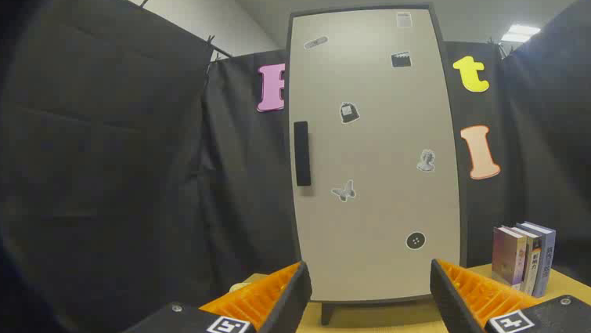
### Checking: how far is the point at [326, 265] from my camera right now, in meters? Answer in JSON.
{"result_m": 0.454}

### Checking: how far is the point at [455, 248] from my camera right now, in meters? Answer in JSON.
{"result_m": 0.383}

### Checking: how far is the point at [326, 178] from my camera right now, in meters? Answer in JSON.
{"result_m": 0.461}

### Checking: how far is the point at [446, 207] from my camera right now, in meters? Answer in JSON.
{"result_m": 0.393}

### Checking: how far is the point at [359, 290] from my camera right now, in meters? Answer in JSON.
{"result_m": 0.434}

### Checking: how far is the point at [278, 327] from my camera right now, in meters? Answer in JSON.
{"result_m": 0.091}

